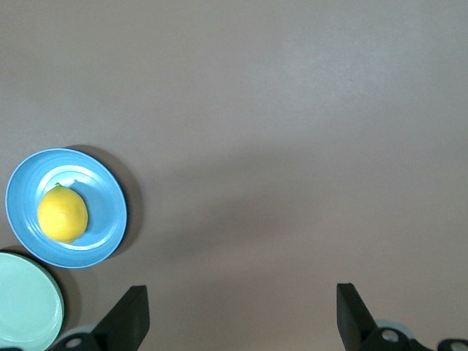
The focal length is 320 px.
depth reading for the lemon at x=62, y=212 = 18 inches
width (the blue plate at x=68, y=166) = 8 inches
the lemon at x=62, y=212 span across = 3 inches
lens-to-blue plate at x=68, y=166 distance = 20 inches
